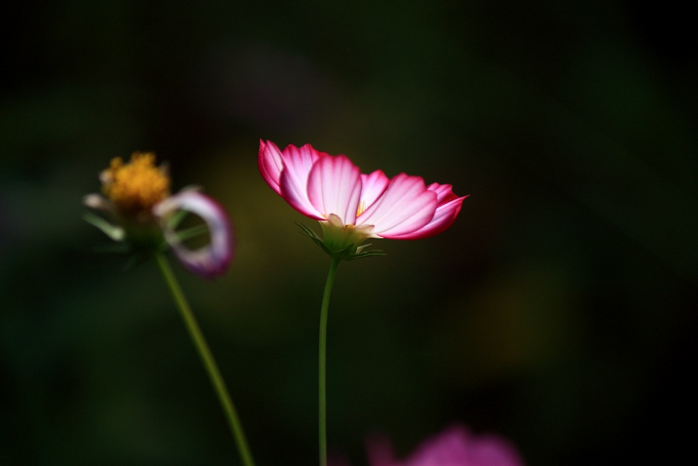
Prompt: How long is the curled pale pink petal @ (x=216, y=228) from one end to the other, in centimeters? Leave out the unit.
Response: 2.2

Prompt: Measure the width of the yellow disc floret from the image. [centimeters] Leave out the unit.
Response: 1.7

Prompt: Planning a pinch grasp on the curled pale pink petal @ (x=216, y=228): how wide is it, in centimeters? Leave out the unit.
Response: 1.6

Prompt: What's the depth of the yellow disc floret in this frame, in centimeters? Leave out the unit.
Response: 23.9

